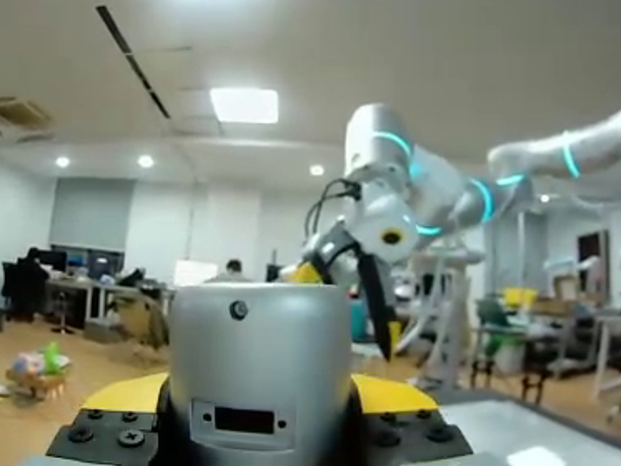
Of the inspection probe near (260, 383) and the point at (422, 100), which is a longer way from the camera? Tell me briefly.
=> I think the point at (422, 100).
What's the depth of the point at (152, 155) in this frame (metres)? Tell me briefly.
=> The depth is 4.21 m.
Who's farther from the camera here, the point at (490, 443) or the point at (526, 120)? Tell me briefly.
=> The point at (526, 120).
what is distance of the point at (235, 240) to the camera
Measure in metres. Tell me briefly.
=> Around 4.81 m.
Which would the camera see as farther away: the point at (14, 342) or the point at (147, 393)? Tell me briefly.
=> The point at (14, 342), it's more distant.
